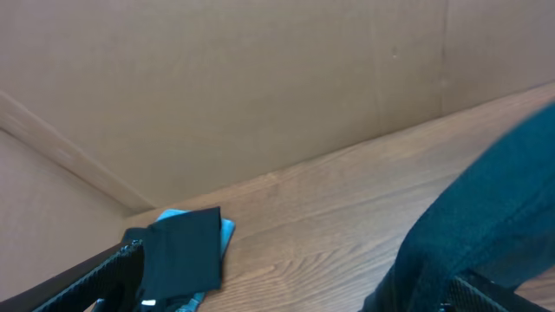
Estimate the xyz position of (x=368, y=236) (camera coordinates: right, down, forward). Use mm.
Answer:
(181, 159, 562)

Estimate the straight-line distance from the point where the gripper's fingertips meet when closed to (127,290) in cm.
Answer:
4.7

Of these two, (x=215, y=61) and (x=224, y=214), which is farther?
(x=224, y=214)

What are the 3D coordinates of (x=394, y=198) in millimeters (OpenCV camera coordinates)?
(244, 87, 593)

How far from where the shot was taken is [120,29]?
0.462m

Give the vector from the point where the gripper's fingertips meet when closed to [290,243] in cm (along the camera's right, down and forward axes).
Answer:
(2.8, 15.6, 51.7)

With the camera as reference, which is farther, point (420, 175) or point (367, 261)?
point (420, 175)

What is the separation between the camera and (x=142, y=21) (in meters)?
0.457

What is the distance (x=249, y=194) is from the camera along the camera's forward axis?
741 mm

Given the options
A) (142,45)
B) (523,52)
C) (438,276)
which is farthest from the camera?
(523,52)

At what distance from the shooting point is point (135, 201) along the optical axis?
801mm

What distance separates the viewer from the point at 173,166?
0.715m

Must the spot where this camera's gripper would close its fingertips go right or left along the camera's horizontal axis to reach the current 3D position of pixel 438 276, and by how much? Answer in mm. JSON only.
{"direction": "right", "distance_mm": 46}

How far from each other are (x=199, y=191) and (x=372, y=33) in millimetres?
584

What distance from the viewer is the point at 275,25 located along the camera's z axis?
1.606ft

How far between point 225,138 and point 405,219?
426 mm

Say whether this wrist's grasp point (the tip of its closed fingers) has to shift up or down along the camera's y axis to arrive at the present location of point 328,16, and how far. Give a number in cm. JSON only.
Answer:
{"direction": "up", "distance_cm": 27.8}

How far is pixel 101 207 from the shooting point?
786 mm

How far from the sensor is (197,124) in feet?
2.045

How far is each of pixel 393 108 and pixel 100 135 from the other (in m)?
0.664

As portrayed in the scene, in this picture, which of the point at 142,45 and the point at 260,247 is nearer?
the point at 142,45

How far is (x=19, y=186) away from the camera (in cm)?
59.9

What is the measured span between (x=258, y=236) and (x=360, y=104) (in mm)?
379

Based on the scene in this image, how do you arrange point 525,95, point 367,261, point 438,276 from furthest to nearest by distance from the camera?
point 525,95
point 367,261
point 438,276

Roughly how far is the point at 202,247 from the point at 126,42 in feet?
1.386

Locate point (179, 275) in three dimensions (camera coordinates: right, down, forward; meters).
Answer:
(-0.203, 0.244, 0.577)

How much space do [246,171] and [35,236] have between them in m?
0.486
